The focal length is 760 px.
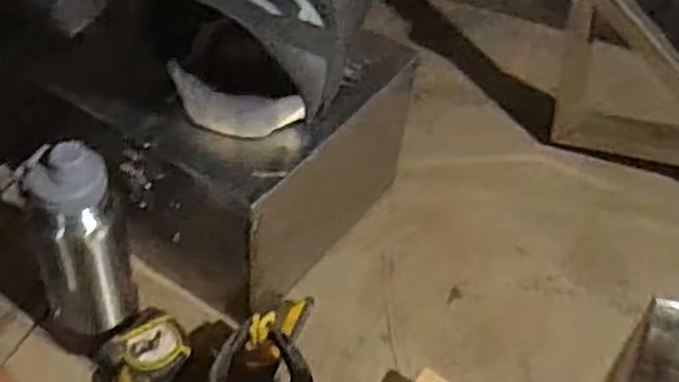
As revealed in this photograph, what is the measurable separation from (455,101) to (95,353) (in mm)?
597

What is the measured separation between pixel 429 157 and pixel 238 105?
375mm

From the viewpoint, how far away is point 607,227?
36.62 inches

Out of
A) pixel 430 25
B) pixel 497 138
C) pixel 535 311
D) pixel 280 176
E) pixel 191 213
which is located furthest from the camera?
pixel 430 25

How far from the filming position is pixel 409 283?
2.929ft

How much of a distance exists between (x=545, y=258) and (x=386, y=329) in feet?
0.69

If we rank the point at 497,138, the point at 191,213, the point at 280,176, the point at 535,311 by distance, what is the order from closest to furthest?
1. the point at 280,176
2. the point at 191,213
3. the point at 535,311
4. the point at 497,138

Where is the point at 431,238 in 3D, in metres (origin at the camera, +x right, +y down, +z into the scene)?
(0.110, 0.058, 0.942)

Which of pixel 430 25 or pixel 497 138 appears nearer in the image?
pixel 497 138

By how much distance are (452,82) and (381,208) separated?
9.60 inches

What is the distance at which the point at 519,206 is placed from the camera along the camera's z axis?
96.0 centimetres

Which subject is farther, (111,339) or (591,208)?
(591,208)

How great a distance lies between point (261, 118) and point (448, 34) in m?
0.63

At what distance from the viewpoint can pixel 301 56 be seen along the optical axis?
585mm

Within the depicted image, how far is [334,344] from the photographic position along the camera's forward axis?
824 mm

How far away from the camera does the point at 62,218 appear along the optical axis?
66.5 cm

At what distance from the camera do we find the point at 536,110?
1.13 m

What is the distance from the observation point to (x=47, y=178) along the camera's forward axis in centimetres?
64.0

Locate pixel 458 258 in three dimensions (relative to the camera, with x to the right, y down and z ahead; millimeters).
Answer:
(138, 80, 922)

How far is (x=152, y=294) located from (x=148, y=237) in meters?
0.08

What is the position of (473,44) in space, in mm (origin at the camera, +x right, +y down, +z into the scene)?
(209, -232, 1238)

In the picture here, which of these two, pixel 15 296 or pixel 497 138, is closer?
pixel 15 296

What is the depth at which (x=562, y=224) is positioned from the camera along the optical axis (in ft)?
3.08
